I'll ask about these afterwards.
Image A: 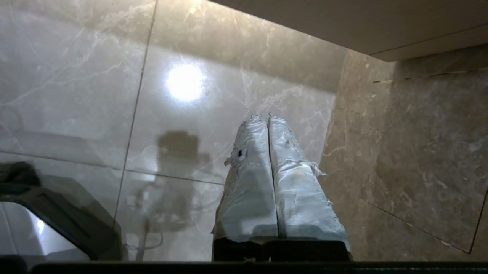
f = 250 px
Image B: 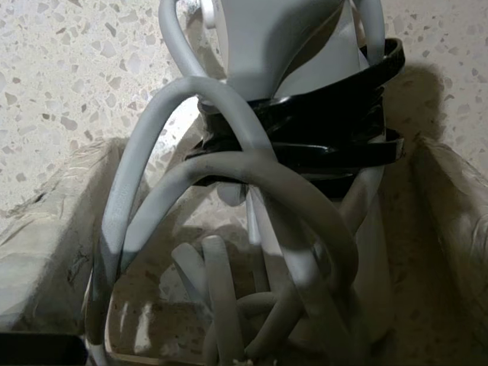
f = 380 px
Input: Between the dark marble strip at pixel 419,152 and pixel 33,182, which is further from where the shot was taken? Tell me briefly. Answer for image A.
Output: Farther: pixel 33,182
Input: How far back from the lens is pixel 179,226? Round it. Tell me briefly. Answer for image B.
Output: Somewhere near 5 inches.
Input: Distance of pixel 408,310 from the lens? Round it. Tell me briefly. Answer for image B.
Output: Depth: 6 inches.
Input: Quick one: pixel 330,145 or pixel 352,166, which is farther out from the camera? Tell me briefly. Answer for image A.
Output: The more distant is pixel 330,145.
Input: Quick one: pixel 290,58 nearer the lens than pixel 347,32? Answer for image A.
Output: no
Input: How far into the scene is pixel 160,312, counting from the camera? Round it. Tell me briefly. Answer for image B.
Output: 6 inches, roughly.
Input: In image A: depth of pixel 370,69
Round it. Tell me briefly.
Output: Depth: 25 inches.
